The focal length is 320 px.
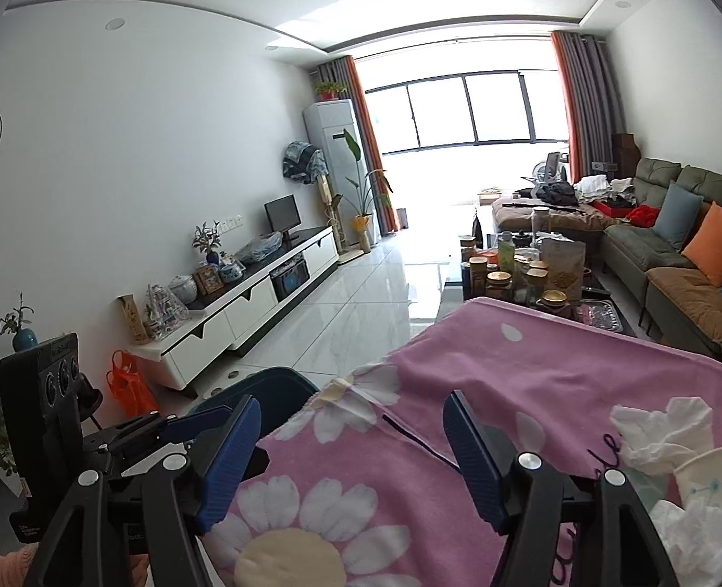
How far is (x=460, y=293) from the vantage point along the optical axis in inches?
49.28

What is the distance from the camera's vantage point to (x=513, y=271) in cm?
99.5

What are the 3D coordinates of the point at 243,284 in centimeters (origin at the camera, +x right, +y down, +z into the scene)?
(-71.4, -6.3, 186.4)

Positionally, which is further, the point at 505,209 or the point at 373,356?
the point at 505,209

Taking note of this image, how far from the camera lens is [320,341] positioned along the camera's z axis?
183.4 centimetres

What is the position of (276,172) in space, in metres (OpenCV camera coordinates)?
(-0.763, -1.120, 2.722)

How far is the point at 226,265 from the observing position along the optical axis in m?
1.95

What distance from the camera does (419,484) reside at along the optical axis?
0.681ft

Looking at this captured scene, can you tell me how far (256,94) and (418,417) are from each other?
3065 mm

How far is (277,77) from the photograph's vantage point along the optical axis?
2678mm

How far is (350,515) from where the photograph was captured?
193 mm

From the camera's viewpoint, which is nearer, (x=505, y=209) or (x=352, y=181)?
(x=505, y=209)

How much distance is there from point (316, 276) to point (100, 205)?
173.9 centimetres

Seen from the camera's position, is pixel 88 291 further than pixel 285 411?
Yes

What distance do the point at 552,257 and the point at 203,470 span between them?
1.09 m

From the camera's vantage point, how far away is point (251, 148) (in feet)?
7.91

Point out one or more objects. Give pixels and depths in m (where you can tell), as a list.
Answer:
- paper cup [718,474]
- tissues [661,427]
- white TV cabinet [244,302]: 1.859 m

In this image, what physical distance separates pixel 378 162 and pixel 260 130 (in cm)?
138.6
